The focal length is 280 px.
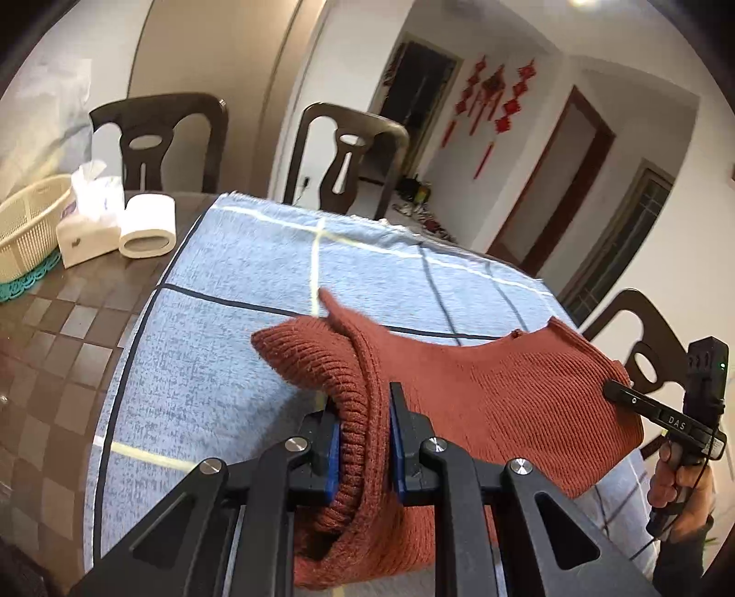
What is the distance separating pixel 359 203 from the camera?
254.8 cm

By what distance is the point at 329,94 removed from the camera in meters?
1.326

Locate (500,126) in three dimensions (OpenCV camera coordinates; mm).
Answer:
(1249, -1726, 1931)

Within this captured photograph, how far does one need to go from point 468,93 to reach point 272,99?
9.336 ft

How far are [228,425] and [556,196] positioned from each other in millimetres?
3315

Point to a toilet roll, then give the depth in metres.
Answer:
[147, 225], 0.252 metres

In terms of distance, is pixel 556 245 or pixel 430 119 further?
pixel 430 119

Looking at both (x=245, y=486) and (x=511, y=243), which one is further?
(x=511, y=243)

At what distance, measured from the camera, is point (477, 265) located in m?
0.501

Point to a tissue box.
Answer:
(87,221)

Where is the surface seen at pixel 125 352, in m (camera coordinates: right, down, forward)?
(-0.196, 0.030, 0.170)

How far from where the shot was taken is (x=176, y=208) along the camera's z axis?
1.159 feet

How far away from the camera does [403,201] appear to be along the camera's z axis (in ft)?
9.816

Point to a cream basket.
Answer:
[23, 225]

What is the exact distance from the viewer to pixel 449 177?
2.676m

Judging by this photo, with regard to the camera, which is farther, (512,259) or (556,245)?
(512,259)

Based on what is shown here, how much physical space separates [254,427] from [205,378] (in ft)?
0.177

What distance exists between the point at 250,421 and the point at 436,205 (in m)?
3.131

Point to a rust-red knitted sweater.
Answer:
(483, 395)

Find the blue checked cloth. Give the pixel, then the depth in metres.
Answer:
(221, 340), 0.217 metres

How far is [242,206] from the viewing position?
1.117 feet

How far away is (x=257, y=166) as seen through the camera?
32.10 inches
